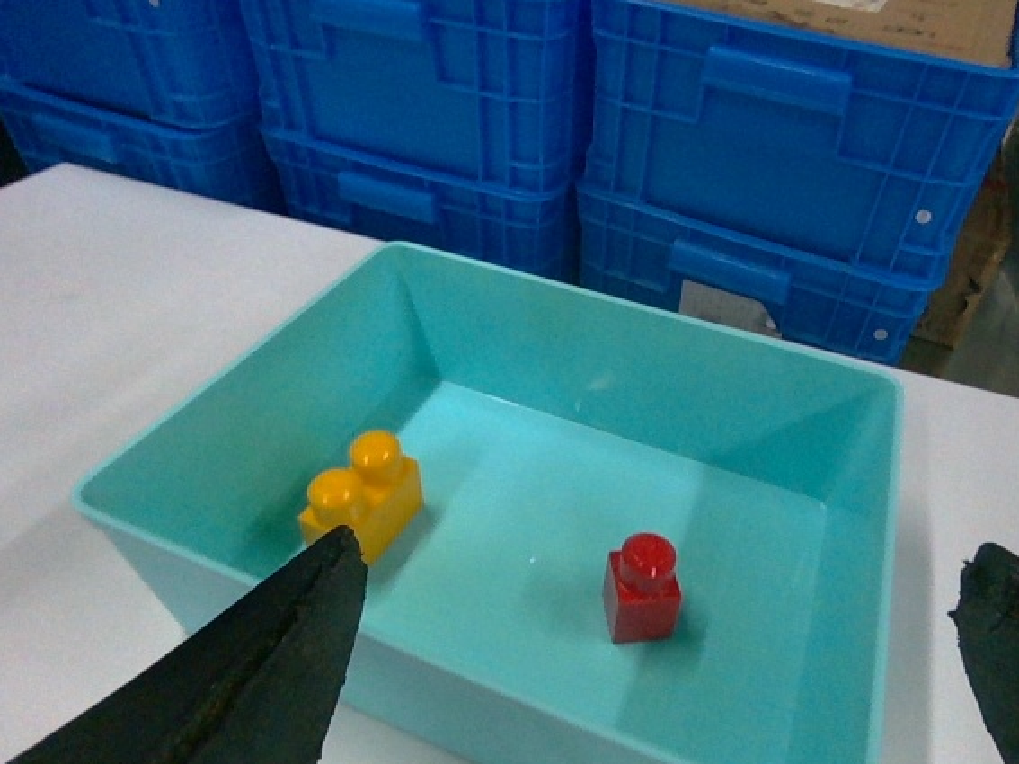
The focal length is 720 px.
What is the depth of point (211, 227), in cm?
64.1
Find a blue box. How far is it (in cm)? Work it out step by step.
Position in the image: (845, 150)
Opposite edges: (595, 127), (1007, 127)
Size in pixels = 1007 - 595 = 412 px
Real size ≈ 30.1 cm
Depth = focal length · real size / size in pixels = 720 · 30.1 / 412 = 52.6 cm
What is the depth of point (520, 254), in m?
0.661
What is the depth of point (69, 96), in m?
0.699
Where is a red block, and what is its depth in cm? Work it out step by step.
Position in the image: (640, 586)
Opposite edges: (604, 590), (676, 583)
Size in pixels = √((676 - 604)² + (590 - 583)²) = 72 px
Real size ≈ 3.5 cm
Depth = focal length · real size / size in pixels = 720 · 3.5 / 72 = 35.0 cm
